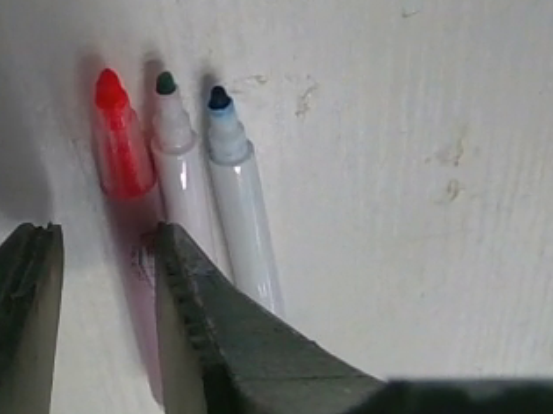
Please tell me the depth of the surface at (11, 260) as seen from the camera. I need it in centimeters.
10.9 centimeters
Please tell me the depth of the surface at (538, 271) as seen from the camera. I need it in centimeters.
22.6 centimeters
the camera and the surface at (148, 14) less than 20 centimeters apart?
yes
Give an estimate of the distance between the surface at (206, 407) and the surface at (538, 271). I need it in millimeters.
180 millimeters
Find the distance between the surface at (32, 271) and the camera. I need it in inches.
4.1 inches
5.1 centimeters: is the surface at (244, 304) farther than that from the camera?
yes
